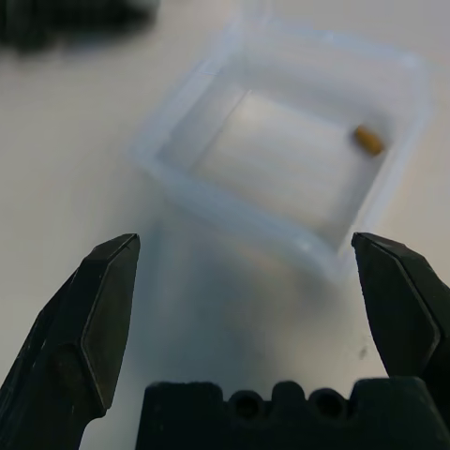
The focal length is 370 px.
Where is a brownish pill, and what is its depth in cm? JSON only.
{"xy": [366, 138], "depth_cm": 20.2}
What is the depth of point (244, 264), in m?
0.190
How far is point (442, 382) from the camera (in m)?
0.079
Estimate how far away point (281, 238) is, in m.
0.193
